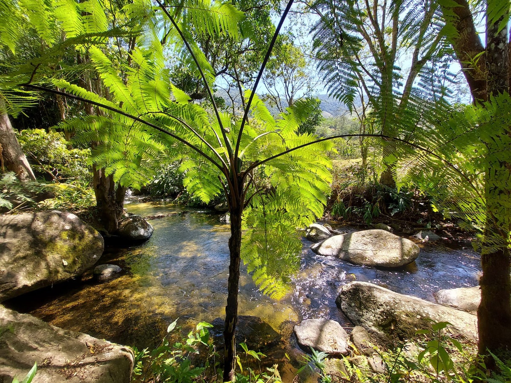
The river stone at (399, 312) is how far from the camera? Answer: 2.47m.
